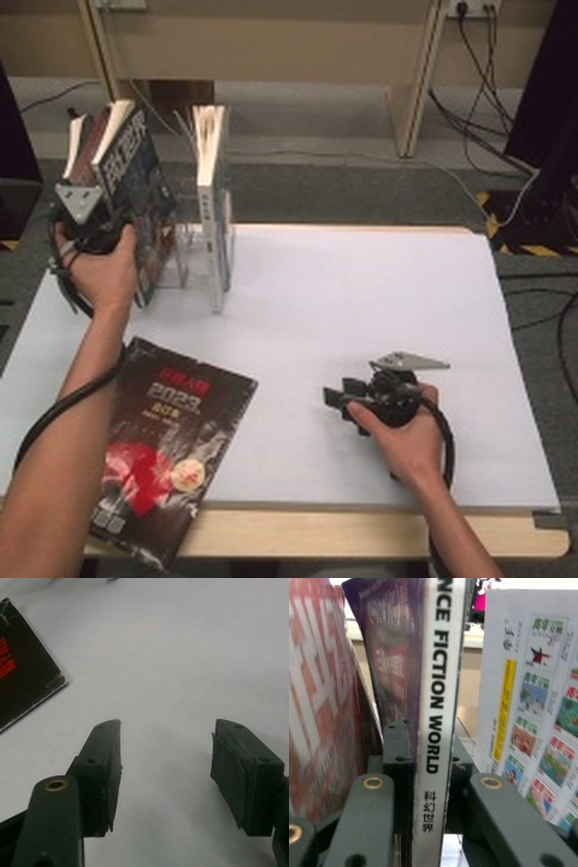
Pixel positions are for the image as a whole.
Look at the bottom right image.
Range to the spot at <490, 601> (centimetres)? 20.7cm
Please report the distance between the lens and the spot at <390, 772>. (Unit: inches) 3.1in
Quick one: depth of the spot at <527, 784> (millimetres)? 214mm
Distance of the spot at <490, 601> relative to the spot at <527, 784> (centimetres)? 14.4cm
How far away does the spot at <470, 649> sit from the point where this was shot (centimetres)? 142.5cm
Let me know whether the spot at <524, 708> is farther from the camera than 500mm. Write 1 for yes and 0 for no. 0
